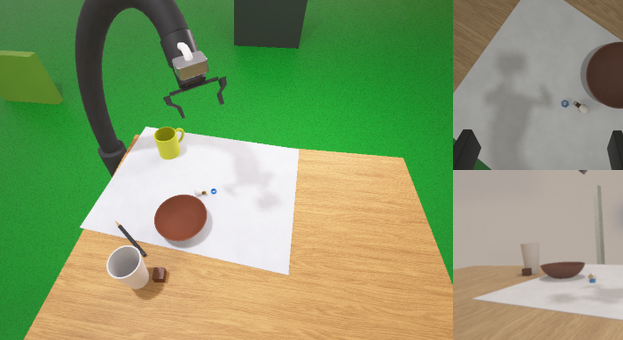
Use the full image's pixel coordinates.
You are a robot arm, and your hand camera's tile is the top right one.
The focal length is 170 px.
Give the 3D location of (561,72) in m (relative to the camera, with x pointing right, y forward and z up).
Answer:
(0.058, 0.416, 0.030)

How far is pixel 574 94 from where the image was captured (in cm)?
40.8

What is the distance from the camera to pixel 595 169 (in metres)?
0.393

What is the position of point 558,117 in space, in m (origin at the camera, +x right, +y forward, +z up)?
(0.049, 0.415, -0.079)

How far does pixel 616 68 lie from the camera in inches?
15.10

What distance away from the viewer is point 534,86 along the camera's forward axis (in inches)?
16.90

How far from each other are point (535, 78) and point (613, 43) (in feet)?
0.642

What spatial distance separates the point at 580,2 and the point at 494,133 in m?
0.384

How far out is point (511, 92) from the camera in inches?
17.40

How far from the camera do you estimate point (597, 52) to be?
0.360 meters

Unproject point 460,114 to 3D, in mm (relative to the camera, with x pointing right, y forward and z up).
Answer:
(-192, 469, -75)

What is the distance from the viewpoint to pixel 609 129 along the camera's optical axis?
0.388m

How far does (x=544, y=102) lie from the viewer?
1.389 feet

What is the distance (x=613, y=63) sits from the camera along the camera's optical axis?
0.385m
